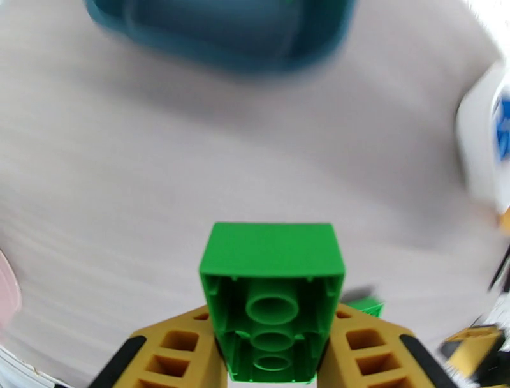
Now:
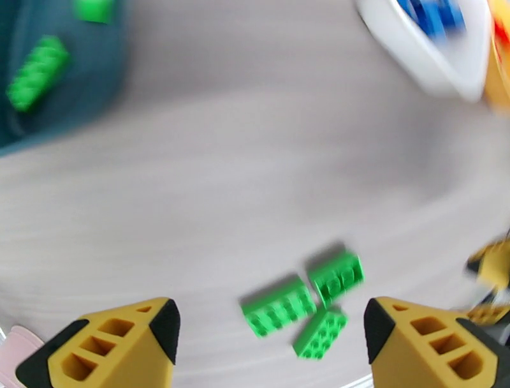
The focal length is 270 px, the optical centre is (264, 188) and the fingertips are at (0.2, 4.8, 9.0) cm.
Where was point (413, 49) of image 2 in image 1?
[482, 160]
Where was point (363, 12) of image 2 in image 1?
[460, 113]
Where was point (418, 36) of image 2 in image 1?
[492, 154]
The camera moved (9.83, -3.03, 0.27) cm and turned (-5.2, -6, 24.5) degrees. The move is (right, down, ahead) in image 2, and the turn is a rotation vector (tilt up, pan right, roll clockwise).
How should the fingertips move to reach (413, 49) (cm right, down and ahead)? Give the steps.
Same point in image 1: (482, 160)
Lens distortion: too large to triangulate
Estimated depth ≈ 18.8 cm
Right of the camera ≈ 13.5 cm
Down from the camera ≈ -12.6 cm
From the fingertips = (right, down, depth) − fingertips = (13.5, -12.6, 18.8) − (0.2, 4.8, 9.0) = (13.3, -17.4, 9.8) cm
Between the fingers? no
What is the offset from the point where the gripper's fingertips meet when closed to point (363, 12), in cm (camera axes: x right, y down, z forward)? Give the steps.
Same point in image 1: (460, 113)
Lens distortion: too large to triangulate
Estimated depth ≈ 20.2 cm
Right of the camera ≈ 9.6 cm
Down from the camera ≈ -17.0 cm
From the fingertips = (right, down, depth) − fingertips = (9.6, -17.0, 20.2) − (0.2, 4.8, 9.0) = (9.4, -21.8, 11.2) cm
Between the fingers? no
